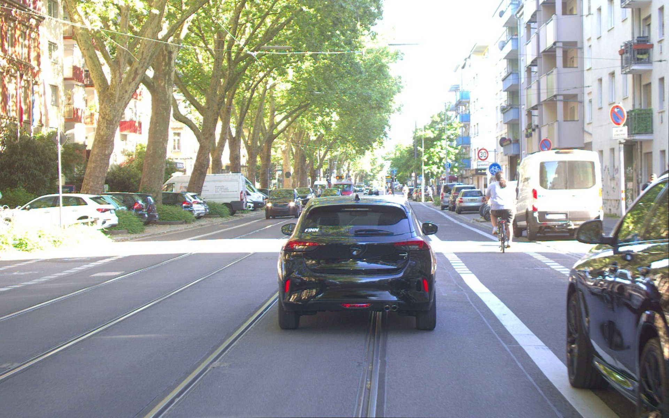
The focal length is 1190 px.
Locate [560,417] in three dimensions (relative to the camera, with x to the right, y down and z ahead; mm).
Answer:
(1569, 1453, 8208)

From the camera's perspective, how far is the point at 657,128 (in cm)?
4679

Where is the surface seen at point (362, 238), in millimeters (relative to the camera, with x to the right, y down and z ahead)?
(307, 340, 12170)

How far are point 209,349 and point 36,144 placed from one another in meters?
52.4

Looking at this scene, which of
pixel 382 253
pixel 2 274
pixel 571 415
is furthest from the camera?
pixel 2 274

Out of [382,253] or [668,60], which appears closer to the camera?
[382,253]

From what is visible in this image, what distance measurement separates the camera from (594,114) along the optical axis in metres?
62.9

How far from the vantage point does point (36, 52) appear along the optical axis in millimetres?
71388

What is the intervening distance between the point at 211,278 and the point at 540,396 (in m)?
11.8

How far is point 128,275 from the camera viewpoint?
21.3 metres

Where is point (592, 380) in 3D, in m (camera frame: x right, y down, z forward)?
(1.96, 1.32, 8.99)

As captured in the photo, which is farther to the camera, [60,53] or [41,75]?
[60,53]

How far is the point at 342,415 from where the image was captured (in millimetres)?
8062

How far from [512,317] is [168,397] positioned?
21.3ft

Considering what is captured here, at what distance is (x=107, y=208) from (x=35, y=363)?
93.0 feet

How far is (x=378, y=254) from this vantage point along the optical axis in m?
12.1

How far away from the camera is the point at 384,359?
10.8m

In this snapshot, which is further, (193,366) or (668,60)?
(668,60)

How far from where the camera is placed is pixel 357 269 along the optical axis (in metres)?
12.0

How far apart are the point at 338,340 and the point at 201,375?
239 cm

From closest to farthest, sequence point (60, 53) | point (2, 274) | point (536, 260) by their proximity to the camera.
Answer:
point (2, 274) < point (536, 260) < point (60, 53)

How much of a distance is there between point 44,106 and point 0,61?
344 centimetres

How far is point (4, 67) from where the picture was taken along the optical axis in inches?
2560
